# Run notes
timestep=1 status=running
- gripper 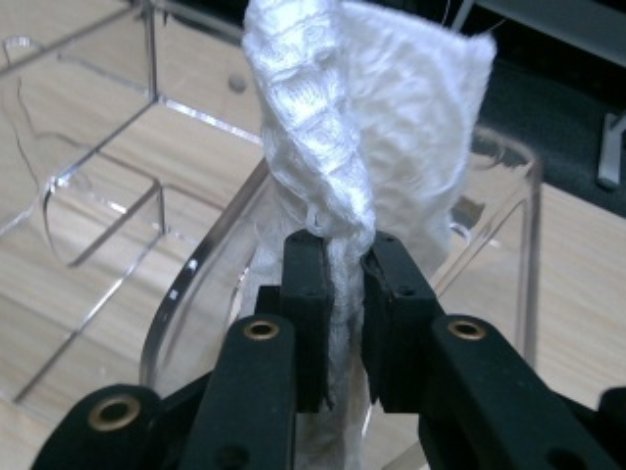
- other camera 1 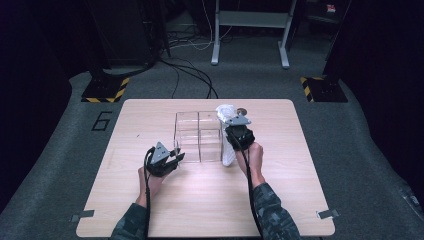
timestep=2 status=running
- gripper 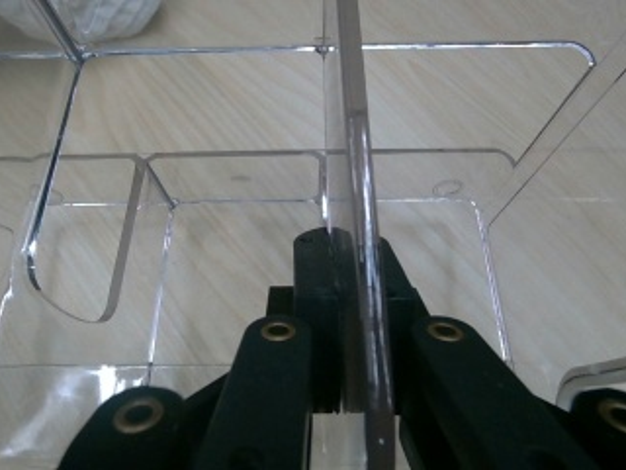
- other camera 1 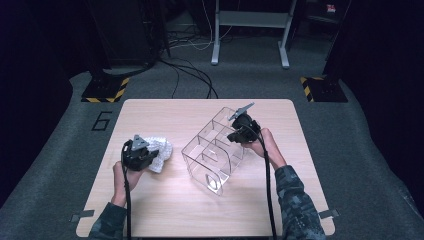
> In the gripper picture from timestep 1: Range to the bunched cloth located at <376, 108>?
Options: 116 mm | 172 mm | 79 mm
116 mm
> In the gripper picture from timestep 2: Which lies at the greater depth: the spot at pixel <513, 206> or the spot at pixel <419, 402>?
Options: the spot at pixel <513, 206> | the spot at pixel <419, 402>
the spot at pixel <513, 206>
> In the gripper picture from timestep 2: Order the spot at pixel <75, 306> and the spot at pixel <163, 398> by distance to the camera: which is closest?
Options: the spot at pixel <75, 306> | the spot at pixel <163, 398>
the spot at pixel <163, 398>
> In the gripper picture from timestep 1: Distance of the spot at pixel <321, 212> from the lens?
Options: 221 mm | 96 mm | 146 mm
96 mm
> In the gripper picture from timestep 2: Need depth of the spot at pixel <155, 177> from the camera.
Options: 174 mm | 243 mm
243 mm
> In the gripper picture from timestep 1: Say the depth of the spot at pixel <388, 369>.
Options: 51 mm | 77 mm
77 mm
